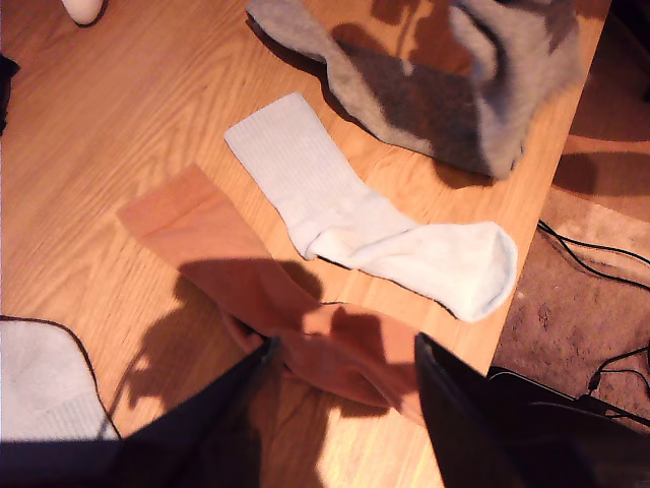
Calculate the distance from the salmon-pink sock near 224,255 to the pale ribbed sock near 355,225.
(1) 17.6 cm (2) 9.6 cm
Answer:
(2)
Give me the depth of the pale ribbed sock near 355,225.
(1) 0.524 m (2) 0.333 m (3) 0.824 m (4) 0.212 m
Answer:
(2)
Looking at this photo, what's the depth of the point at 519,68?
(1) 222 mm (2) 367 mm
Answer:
(1)
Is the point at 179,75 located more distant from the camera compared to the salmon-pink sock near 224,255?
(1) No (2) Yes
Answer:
(2)
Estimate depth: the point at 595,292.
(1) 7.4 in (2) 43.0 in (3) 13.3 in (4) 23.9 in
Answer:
(2)
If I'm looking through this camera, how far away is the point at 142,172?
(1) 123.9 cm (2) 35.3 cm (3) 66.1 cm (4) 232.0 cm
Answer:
(2)
